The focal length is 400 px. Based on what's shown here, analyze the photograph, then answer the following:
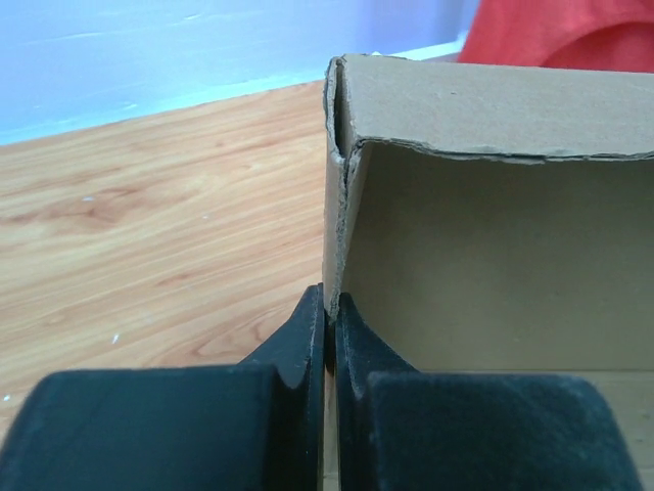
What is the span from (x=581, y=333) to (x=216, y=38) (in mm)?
472

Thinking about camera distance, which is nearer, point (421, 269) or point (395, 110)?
point (395, 110)

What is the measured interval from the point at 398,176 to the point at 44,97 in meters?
0.451

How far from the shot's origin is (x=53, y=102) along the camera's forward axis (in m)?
0.427

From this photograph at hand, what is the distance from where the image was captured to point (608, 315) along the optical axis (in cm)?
18.8

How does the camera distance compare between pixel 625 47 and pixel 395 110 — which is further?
pixel 625 47

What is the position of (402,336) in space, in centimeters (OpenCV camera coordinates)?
(3.2, 4.1, 18.9)

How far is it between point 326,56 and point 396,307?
468mm

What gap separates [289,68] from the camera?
0.530 meters

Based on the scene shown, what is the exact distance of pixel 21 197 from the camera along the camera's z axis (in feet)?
1.177

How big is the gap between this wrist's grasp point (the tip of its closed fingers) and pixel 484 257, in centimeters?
6.9

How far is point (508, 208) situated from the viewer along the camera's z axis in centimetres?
15.5

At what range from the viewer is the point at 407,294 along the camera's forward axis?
176 mm

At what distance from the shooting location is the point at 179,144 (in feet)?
1.391

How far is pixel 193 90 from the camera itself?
0.477 m

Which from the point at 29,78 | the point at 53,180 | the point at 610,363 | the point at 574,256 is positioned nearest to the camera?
the point at 574,256

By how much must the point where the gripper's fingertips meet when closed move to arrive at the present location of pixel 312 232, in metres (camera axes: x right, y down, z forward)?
(-0.017, -0.032, 0.191)

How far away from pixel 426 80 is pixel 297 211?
256 mm

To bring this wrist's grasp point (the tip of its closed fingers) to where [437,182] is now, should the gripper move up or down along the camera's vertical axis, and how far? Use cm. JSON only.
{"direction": "up", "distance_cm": 4.3}

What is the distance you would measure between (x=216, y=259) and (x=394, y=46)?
0.447 m

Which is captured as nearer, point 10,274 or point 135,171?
point 10,274

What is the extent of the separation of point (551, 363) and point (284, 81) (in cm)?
46.5

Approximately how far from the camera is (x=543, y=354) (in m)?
0.201

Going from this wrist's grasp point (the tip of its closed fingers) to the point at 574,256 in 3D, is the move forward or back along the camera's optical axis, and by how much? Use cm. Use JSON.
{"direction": "forward", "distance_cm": 2.1}

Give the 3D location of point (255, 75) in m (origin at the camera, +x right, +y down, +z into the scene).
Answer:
(-0.100, -0.224, 0.513)

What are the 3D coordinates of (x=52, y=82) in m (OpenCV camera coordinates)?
(-0.295, -0.175, 0.415)

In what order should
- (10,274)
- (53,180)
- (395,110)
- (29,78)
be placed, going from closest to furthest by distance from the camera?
1. (395,110)
2. (10,274)
3. (53,180)
4. (29,78)
